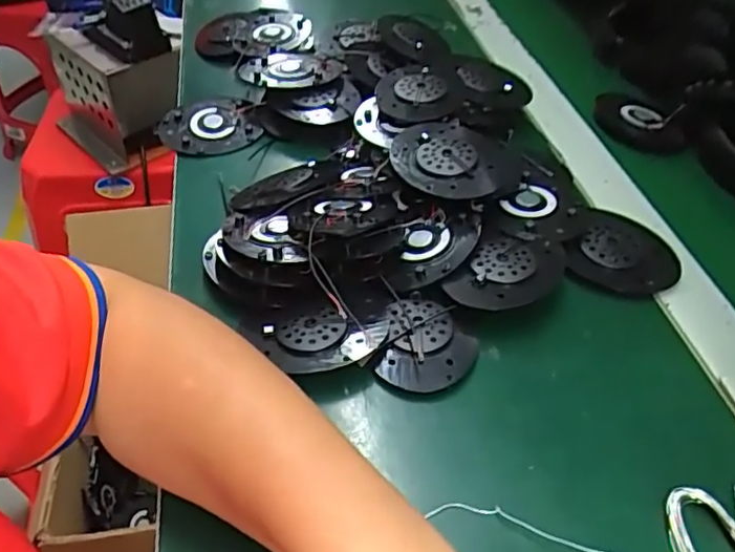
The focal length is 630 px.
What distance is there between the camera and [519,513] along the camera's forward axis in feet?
0.981

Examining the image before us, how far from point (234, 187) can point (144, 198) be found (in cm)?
53.4

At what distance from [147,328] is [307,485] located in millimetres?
106

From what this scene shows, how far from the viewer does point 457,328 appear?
364 mm

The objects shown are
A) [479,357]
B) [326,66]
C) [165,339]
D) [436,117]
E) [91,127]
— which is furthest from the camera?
[91,127]

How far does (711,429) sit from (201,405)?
0.254 metres

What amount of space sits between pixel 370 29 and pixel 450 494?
423mm

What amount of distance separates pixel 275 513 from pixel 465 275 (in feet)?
0.664

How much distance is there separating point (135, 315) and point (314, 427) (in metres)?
0.099

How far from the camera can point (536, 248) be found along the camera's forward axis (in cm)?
40.1

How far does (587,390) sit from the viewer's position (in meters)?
0.347

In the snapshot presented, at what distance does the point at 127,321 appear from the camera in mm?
278

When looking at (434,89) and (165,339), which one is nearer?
(165,339)

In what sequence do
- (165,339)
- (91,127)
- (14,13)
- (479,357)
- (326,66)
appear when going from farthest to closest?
1. (14,13)
2. (91,127)
3. (326,66)
4. (479,357)
5. (165,339)

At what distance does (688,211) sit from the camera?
54.1cm

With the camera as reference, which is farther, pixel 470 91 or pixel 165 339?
pixel 470 91

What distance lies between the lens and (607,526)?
0.964 ft

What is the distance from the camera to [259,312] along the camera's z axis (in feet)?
1.215

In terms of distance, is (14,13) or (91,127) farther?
(14,13)

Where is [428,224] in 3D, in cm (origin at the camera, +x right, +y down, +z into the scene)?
(3.9, -3.4, 41.0)

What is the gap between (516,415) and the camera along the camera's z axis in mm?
339

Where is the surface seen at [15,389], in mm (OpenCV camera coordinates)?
(-129, 42, 226)

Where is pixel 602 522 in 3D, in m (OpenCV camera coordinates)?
(0.108, 0.113, 0.296)
